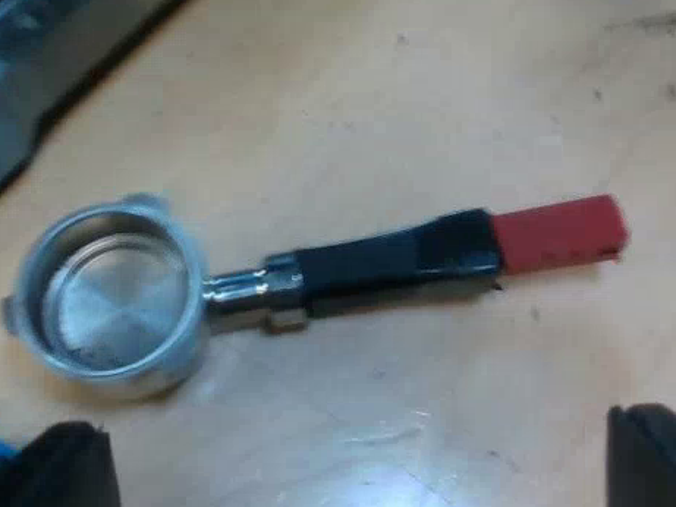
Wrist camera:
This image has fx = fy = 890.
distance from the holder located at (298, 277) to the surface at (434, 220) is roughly 54 millimetres
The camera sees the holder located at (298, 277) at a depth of 304 millimetres.
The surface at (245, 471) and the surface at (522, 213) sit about 133 millimetres from each other.
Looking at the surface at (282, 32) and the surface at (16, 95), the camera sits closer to the surface at (16, 95).
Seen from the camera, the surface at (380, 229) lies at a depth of 339 millimetres.
